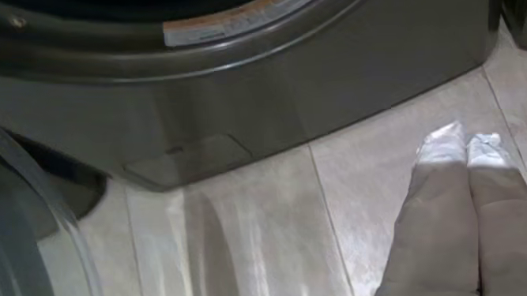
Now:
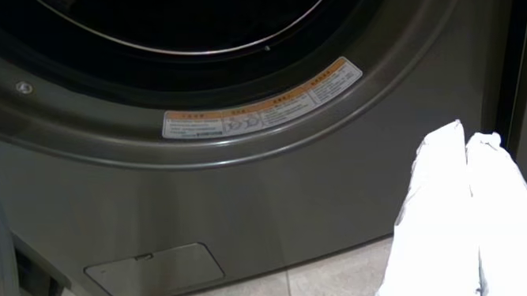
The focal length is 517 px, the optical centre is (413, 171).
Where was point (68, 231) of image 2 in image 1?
[100, 140]
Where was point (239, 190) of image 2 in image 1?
[251, 86]
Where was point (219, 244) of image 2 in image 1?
[241, 132]
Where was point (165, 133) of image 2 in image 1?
[168, 42]
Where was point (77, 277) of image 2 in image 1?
[118, 172]
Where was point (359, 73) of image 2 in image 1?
out of view
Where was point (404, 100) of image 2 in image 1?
out of view
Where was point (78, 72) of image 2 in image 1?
out of view
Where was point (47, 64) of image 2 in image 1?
out of view
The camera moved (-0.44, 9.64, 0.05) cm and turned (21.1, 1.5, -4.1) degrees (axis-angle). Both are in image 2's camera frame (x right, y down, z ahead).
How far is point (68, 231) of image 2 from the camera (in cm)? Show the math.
Same point in image 1: (100, 140)
Lens distortion: small
Without the rotation = (100, 140) rotated by (-21.1, -1.5, 4.1) degrees = (64, 312)
Disparity in y = 312 − 231 = 81 px
Pixels from centre = 312 − 171 = 141 px
Depth = (focal length × move down − pixels from centre × move ahead) / disparity = (517 × 9.64 − 141 × 0.05) / 81 = (4983.88 − 7.05) / 81 = 4976.83 / 81 = 61.4 cm
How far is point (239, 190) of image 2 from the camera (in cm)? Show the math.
Same point in image 1: (251, 86)
Lens distortion: small
Without the rotation = (251, 86) rotated by (-21.1, -1.5, 4.1) degrees = (235, 266)
Disparity in y = 266 − 190 = 76 px
Pixels from centre = 266 − 171 = 95 px
Depth = (focal length × move down − pixels from centre × move ahead) / disparity = (517 × 9.64 − 95 × 0.05) / 76 = (4983.88 − 4.75) / 76 = 4979.13 / 76 = 65.5 cm
